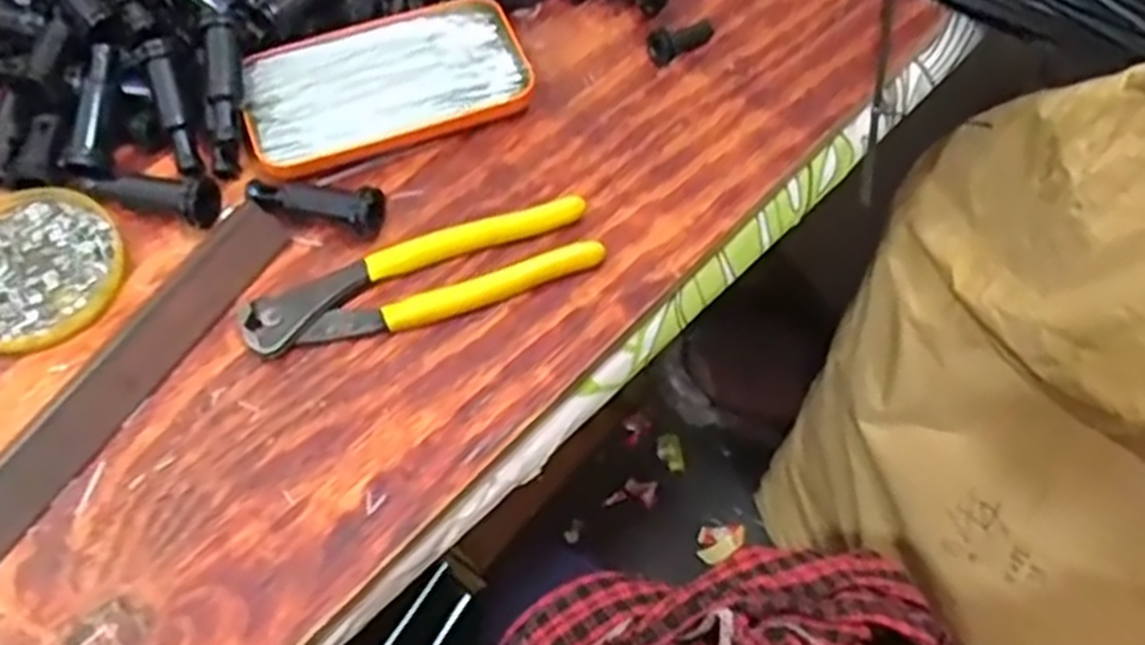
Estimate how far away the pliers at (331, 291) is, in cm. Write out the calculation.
Edge pixels: (250, 349), (602, 243)
Real size across the line of sight ≈ 17.1 cm
Size in pixels = √((602 − 250)² + (349 − 243)²) = 368 px
Focal length ≈ 960 px
Depth = focal length × real size ÷ size in pixels = 960 × 17.1 ÷ 368 = 44.6 cm
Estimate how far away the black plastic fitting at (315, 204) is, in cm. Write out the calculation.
Edge pixels: (249, 182), (385, 217)
Real size across the line of sight ≈ 6.7 cm
Size in pixels = √((385 − 249)² + (217 − 182)²) = 140 px
Depth = focal length × real size ÷ size in pixels = 960 × 6.7 ÷ 140 = 45.9 cm
